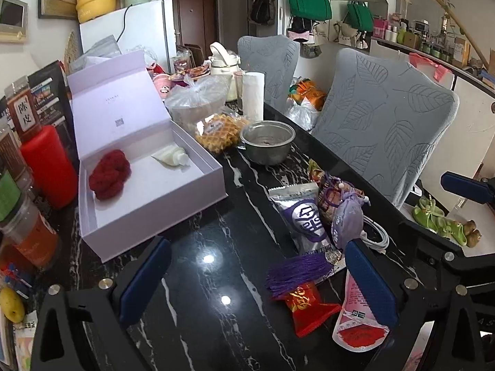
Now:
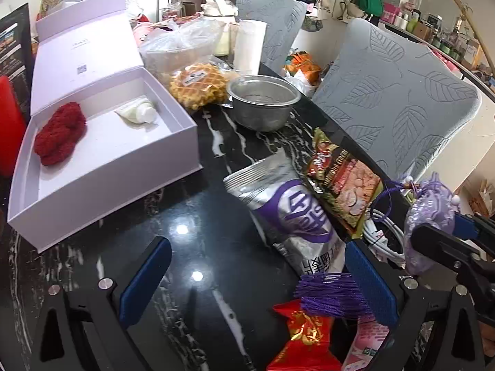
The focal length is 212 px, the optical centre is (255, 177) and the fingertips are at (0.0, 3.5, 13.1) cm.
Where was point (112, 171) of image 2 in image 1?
[162, 202]
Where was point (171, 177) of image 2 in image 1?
[206, 203]
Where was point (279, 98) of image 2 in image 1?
[281, 137]
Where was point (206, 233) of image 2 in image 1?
[234, 238]
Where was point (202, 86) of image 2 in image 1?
[221, 134]
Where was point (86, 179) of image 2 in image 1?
[143, 209]
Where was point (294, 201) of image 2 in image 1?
[302, 211]
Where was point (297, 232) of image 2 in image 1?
[304, 232]
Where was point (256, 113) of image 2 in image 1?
[263, 152]
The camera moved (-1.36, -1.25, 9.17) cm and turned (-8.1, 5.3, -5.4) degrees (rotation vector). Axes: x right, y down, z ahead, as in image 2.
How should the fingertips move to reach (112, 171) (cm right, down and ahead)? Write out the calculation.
In image 1: (162, 202)
Lens distortion: too large to triangulate
Estimated depth ≈ 15.2 cm
Right of the camera ≈ -12.3 cm
Down from the camera ≈ -0.5 cm
From the fingertips = (right, down, depth) − fingertips = (-12.3, -0.5, 15.2) − (0.0, 3.5, 13.1) = (-12.3, -4.0, 2.1) cm
Between the fingers? no
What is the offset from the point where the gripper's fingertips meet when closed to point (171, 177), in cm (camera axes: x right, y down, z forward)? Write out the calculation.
In image 1: (206, 203)
Lens distortion: too large to triangulate
Estimated depth ≈ 20.7 cm
Right of the camera ≈ -8.8 cm
Down from the camera ≈ 0.0 cm
From the fingertips = (right, down, depth) − fingertips = (-8.8, 0.0, 20.7) − (0.0, 3.5, 13.1) = (-8.8, -3.5, 7.6) cm
Between the fingers? no
